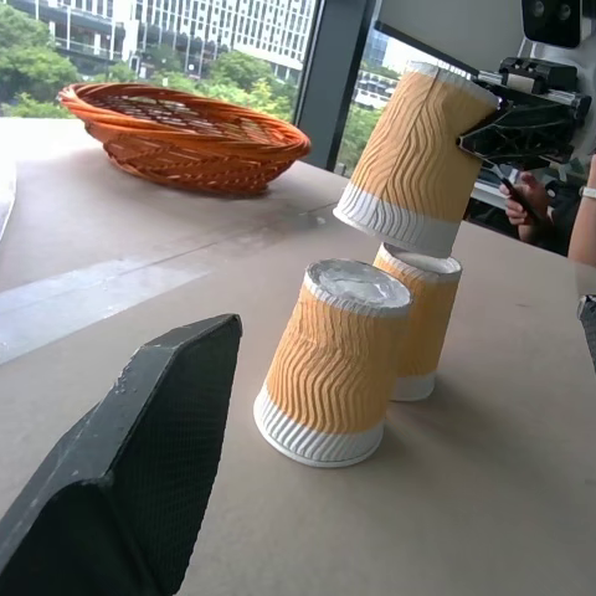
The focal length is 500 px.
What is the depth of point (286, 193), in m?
0.653
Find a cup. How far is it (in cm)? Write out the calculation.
Position in the image: (323, 400)
Endpoints: (301, 462), (377, 269)
Apparent size = √((377 - 301)² + (462 - 269)²) = 207 px
Actual size ≈ 10.3 cm
Distance from the camera = focal length · actual size / apparent size = 500 · 10.3 / 207 = 24.9 cm
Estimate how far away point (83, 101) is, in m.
0.556
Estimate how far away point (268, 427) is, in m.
0.246
